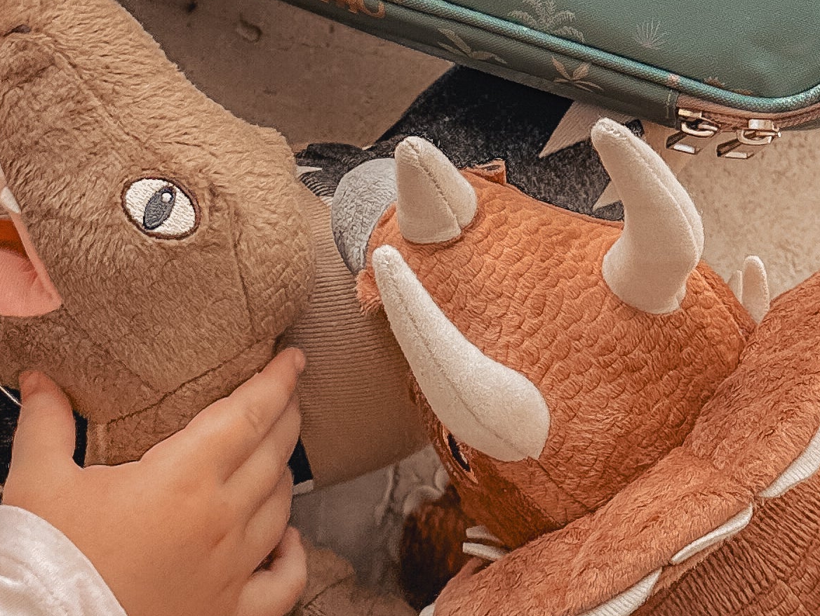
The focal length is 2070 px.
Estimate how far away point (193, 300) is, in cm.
56.6
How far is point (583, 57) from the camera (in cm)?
62.7
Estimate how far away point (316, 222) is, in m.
0.605
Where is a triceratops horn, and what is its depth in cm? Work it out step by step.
Position in the image: (459, 371)
Opposite edges: (372, 258), (531, 456)
Apparent size = √((531 − 372)² + (456 − 258)²) = 254 px
True size ≈ 6.3 cm
Distance = focal length × true size / apparent size = 2070 × 6.3 / 254 = 51.3 cm
